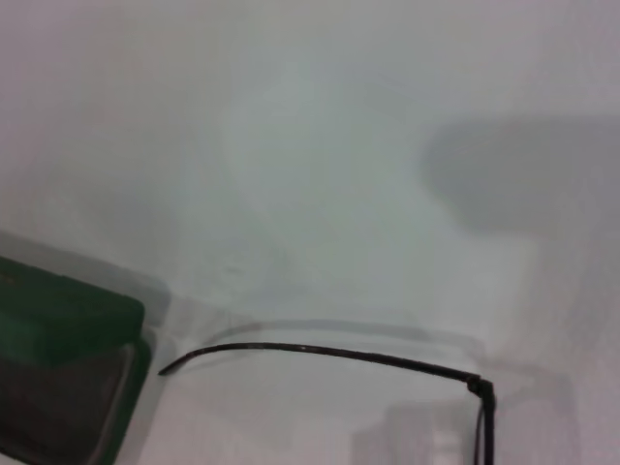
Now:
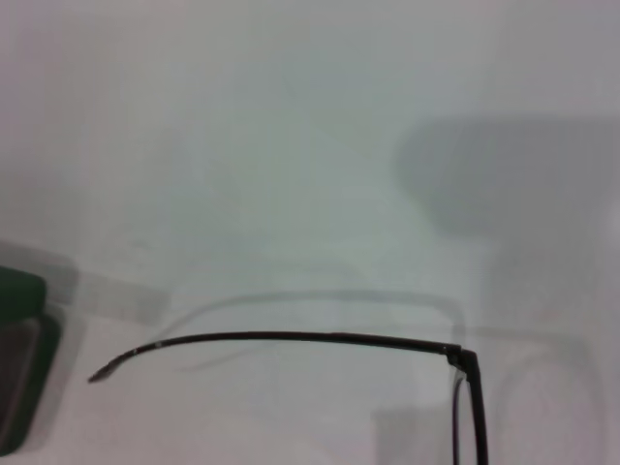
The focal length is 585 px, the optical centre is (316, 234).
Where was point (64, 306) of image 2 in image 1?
[156, 329]
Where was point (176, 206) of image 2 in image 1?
[270, 234]
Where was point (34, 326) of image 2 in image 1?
[129, 351]
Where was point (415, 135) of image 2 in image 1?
[520, 175]
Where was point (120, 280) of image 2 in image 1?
[212, 306]
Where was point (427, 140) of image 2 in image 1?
[534, 182]
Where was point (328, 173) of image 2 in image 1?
[427, 210]
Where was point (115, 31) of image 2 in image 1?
[212, 53]
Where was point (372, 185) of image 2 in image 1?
[473, 225]
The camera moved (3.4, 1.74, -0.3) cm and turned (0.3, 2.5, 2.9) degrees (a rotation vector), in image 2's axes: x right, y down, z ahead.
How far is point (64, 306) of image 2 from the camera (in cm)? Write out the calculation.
Match in image 1: (156, 329)
Lens distortion: small
Corrected for the turn = (156, 329) rotated by (-0.3, -2.5, -2.9) degrees = (133, 342)
Disparity in x = 133 - 64 = 69 px
Pixels from centre = 133 - 316 = -183 px
Depth = (focal length * move right - pixels from centre * move ahead) / disparity = (585 * 3.4 - (-183) * (-0.3)) / 69 = (1989 - 54.9) / 69 = 1934.1 / 69 = 28.0 cm
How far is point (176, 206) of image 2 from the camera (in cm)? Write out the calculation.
Match in image 1: (270, 234)
Lens distortion: small
Corrected for the turn = (270, 234) rotated by (-0.3, -2.5, -2.9) degrees = (244, 240)
Disparity in x = 244 - 176 = 68 px
Pixels from centre = 244 - 316 = -72 px
Depth = (focal length * move right - pixels from centre * move ahead) / disparity = (585 * 3.4 - (-72) * (-0.3)) / 68 = (1989 - 21.6) / 68 = 1967.4 / 68 = 28.9 cm
